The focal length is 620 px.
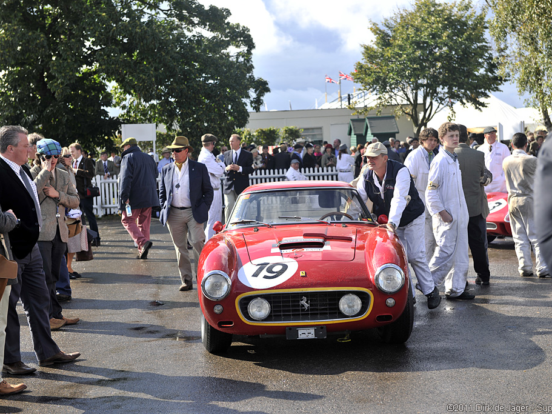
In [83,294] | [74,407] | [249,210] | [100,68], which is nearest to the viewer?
[74,407]

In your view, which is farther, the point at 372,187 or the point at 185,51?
the point at 185,51

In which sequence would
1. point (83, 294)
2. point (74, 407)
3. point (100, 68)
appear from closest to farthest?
point (74, 407) < point (83, 294) < point (100, 68)

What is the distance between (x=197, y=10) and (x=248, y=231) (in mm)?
21623

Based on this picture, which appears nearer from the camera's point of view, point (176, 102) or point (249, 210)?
point (249, 210)

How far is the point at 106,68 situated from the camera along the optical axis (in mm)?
21612

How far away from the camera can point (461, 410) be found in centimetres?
400

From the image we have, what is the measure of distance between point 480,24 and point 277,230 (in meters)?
36.9

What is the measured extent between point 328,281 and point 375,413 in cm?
132

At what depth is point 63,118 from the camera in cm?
2312

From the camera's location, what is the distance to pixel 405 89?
42.2 metres

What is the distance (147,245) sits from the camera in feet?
37.2

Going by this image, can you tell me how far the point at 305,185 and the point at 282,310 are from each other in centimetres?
199

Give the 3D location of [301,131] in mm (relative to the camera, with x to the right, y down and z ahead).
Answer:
(2181, -6433, 52819)

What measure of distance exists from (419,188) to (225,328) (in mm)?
4180

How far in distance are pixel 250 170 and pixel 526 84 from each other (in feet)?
44.8

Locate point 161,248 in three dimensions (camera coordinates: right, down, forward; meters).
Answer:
(-2.33, 0.85, 12.62)

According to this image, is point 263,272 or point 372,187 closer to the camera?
point 263,272

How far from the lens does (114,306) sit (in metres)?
7.81

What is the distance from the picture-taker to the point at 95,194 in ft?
38.7

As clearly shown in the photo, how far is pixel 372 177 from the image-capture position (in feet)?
23.4

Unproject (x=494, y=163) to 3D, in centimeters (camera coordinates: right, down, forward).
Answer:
(427, -85, 1204)

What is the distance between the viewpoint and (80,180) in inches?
474
